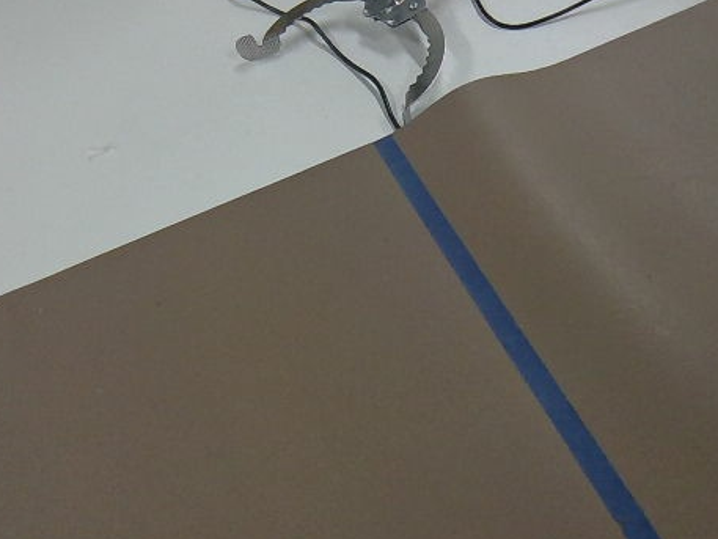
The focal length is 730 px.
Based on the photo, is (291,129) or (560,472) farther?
(291,129)

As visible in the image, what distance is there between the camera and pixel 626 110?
356 mm

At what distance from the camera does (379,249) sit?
1.094 ft

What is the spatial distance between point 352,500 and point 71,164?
0.384 m

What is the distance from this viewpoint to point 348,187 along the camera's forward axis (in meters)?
0.357

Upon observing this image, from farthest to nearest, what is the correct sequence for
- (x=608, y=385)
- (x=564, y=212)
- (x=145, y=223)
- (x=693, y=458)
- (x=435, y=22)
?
(x=435, y=22) → (x=145, y=223) → (x=564, y=212) → (x=608, y=385) → (x=693, y=458)

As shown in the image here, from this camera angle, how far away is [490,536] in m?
0.254

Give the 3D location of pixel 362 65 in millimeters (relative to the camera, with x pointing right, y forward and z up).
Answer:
(3, 566, 157)

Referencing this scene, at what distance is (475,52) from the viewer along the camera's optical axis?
554 millimetres

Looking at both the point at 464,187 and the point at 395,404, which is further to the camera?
the point at 464,187

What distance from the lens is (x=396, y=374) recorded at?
29.7 centimetres

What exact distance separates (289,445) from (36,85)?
0.451 meters

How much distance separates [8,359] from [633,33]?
34.9 centimetres

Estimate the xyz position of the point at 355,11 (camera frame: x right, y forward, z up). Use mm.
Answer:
(-2, 601, 209)

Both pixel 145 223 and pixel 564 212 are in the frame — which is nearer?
pixel 564 212

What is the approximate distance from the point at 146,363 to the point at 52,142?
31.4 centimetres

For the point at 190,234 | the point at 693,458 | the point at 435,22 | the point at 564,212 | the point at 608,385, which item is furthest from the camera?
the point at 435,22

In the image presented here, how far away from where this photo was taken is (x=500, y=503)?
26.0cm

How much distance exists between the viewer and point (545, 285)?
30.8cm

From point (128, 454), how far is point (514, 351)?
16.1 cm

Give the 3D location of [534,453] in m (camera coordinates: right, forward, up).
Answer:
(0.066, 0.268, -0.069)

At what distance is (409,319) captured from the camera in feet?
1.016

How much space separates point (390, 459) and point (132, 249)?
0.167 metres
